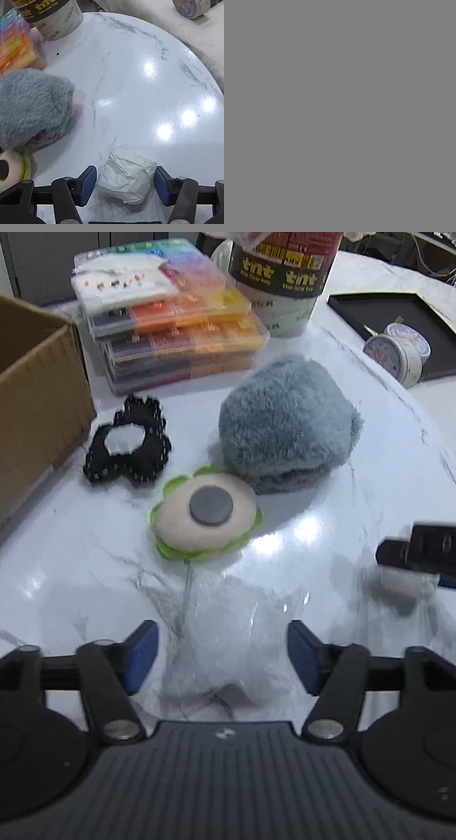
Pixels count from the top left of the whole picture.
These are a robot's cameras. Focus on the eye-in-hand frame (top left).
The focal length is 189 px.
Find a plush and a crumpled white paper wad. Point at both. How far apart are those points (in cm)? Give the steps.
Plush: at (33, 107), depth ≈ 15.8 cm
Crumpled white paper wad: at (126, 182), depth ≈ 12.6 cm
Gap in the image plane ≈ 10.2 cm
Depth gap = 15.8 - 12.6 = 3.2 cm
Total distance = sqrt(gap in the image plane^2 + depth gap^2) = sqrt(10.2^2 + 3.2^2) = 10.7 cm
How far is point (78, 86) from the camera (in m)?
0.23
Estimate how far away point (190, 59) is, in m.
0.21
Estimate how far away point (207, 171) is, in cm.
15.7
